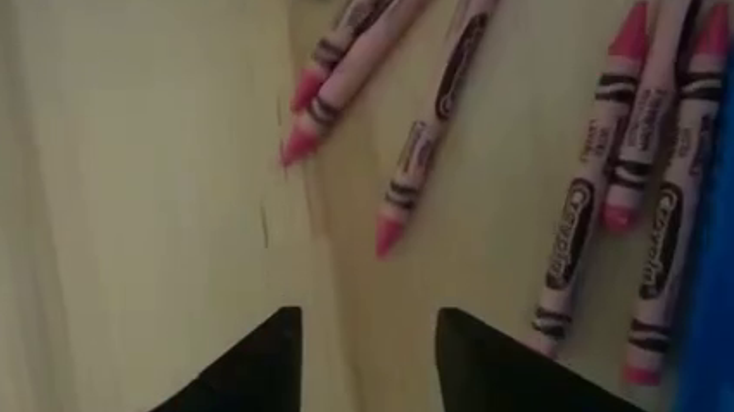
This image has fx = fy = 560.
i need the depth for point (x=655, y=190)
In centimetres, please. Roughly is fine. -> About 14 centimetres
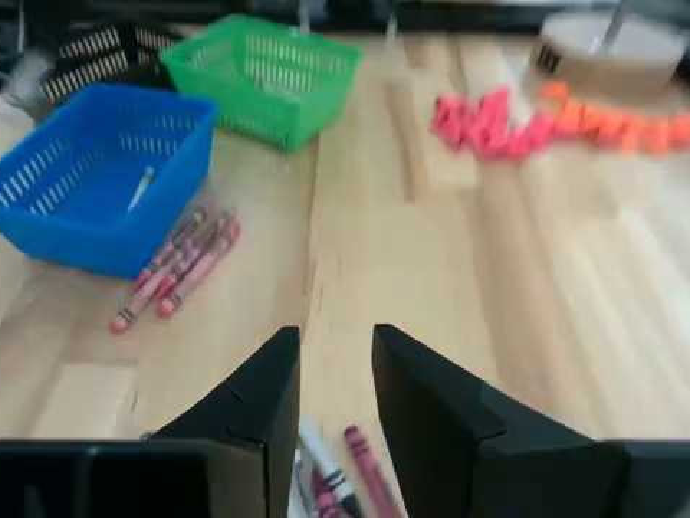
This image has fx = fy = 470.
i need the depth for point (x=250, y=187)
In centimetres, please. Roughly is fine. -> About 37 centimetres
